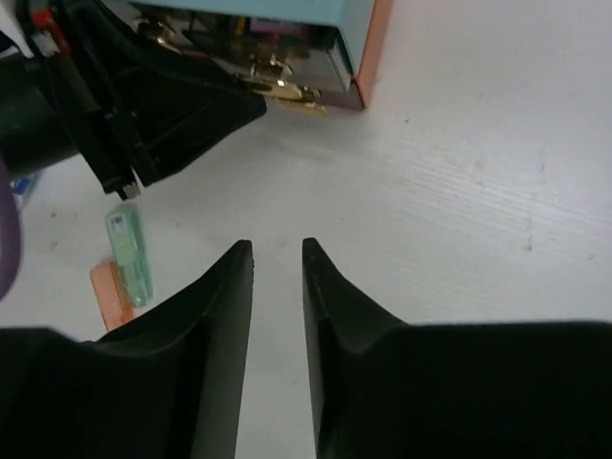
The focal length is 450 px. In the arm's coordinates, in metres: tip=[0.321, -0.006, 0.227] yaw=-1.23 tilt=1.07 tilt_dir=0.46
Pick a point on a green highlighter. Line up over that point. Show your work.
Green highlighter: at (124, 219)
Where the gripper would land: (342, 263)
Gap right in the picture ≈ -0.181 m
Gap up in the picture ≈ 0.039 m
Picture right, in the arm's axes = (cos(yaw), sin(yaw)) = (cos(-1.23), sin(-1.23)) = (0.334, -0.942)
Picture up, in the arm's axes = (-sin(yaw), cos(yaw)) = (0.942, 0.334)
Move = gap right * picture right + gap up * picture up = -0.181 * (0.334, -0.942) + 0.039 * (0.942, 0.334) = (-0.024, 0.184) m
New position = tip + move = (0.321, -0.006) + (-0.024, 0.184) = (0.297, 0.178) m
Length of the move = sqrt((-0.024)^2 + 0.184^2) = 0.186 m
Lined up already (within 0.02 m)? 0.186 >= 0.02, so no
